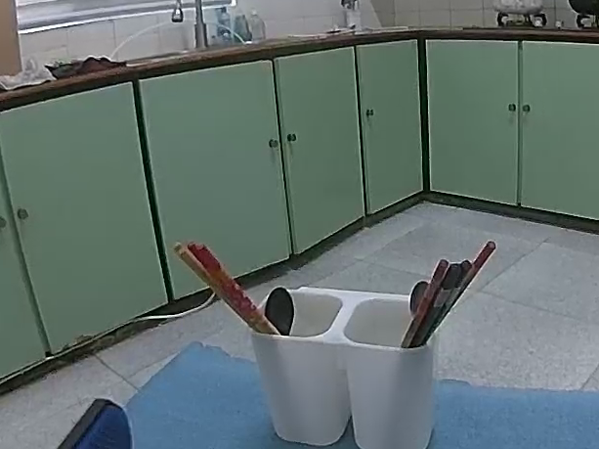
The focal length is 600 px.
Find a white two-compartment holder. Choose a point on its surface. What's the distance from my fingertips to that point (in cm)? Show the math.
Where the fingertips would meet: pixel (375, 395), depth ≈ 12.9 cm
White two-compartment holder: pixel (340, 365), depth ≈ 45.8 cm
Ahead = object depth − fingertip depth = 45.8 − 12.9 = 32.9 cm
Right of the fingertips ≈ -2.4 cm
Down from the fingertips ≈ 6.9 cm
Total distance = √(ahead² + right² + down²) = √(32.9² + (-2.4)² + 6.9²) = 33.7 cm
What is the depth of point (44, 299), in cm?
144.0
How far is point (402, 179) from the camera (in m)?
2.591
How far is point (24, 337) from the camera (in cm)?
140.4
